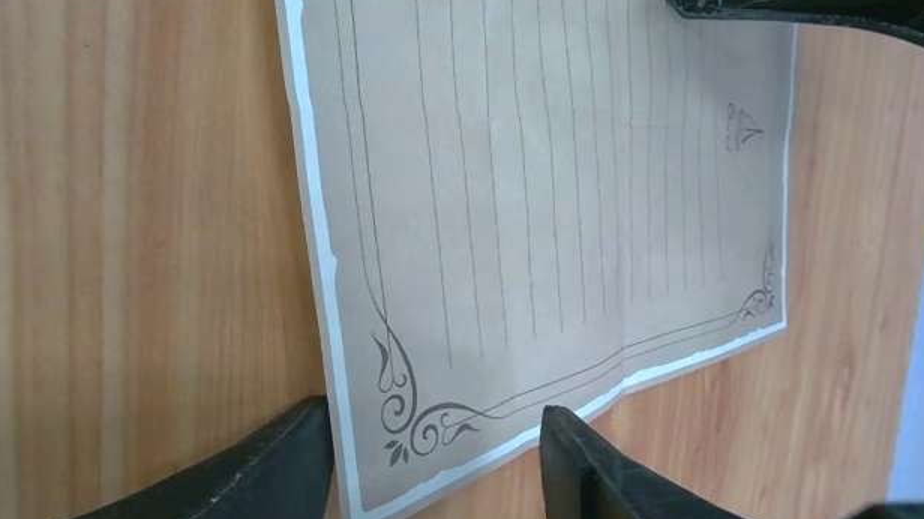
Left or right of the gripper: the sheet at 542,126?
right
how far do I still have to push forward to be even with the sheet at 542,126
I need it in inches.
3.5
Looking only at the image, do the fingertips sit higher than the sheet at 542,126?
no
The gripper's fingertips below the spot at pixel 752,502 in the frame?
no
